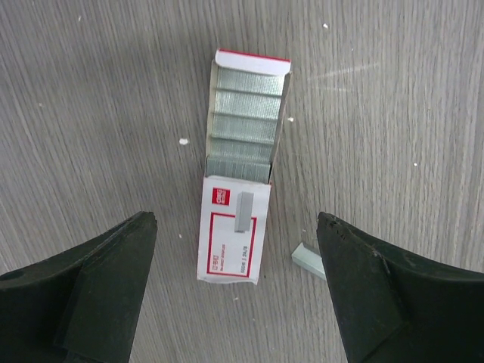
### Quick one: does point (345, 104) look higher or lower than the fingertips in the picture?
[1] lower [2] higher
[2] higher

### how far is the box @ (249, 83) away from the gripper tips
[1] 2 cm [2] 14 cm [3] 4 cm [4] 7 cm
[4] 7 cm

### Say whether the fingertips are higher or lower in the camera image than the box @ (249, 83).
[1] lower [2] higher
[1] lower

